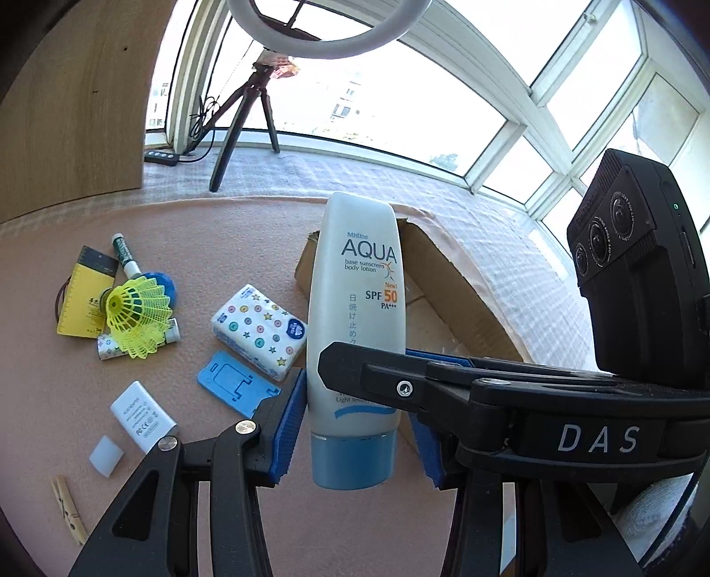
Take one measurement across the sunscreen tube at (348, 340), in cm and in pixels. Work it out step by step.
Physical size ≈ 4.3 cm
Edges: (307, 340), (405, 342)
Size in pixels = sqrt((405 - 307)^2 + (342 - 340)^2) = 98 px
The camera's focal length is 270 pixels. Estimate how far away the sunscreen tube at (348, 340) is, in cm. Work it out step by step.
Depth = focal length * physical size / size in pixels = 270 * 4.3 / 98 = 11.8 cm
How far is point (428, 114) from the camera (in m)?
0.585
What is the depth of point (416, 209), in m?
0.530
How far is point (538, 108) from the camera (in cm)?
56.4
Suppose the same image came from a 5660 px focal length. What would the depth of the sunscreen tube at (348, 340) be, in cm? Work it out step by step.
Depth = focal length * physical size / size in pixels = 5660 * 4.3 / 98 = 248.3 cm
